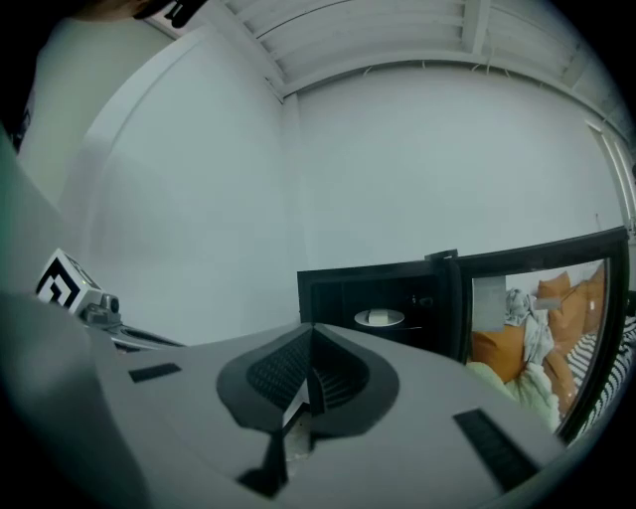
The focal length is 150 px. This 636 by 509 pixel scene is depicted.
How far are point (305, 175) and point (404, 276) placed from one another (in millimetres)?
918

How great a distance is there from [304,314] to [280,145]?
4.000 feet

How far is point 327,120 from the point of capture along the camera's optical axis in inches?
36.99

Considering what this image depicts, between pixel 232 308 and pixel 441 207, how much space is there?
110.0cm

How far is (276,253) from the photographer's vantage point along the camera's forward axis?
0.84 metres

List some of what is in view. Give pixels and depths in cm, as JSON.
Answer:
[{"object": "plate", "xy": [397, 319], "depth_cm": 37.8}]

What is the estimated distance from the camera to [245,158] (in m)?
0.70

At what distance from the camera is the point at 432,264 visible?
10.87 inches

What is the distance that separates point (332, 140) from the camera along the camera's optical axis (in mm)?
905

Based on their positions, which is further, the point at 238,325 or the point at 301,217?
the point at 301,217

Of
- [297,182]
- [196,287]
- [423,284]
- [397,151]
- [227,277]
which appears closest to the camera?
[423,284]

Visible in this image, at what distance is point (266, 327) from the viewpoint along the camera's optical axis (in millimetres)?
677

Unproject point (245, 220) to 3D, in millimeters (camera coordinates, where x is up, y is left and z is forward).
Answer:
(156, 344, 674)

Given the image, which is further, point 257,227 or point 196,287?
point 257,227

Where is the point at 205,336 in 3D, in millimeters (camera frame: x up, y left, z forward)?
(-297, 397, 418)

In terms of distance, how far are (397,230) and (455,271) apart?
22.07 inches

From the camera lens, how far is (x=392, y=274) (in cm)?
31.0

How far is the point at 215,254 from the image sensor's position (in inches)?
20.35
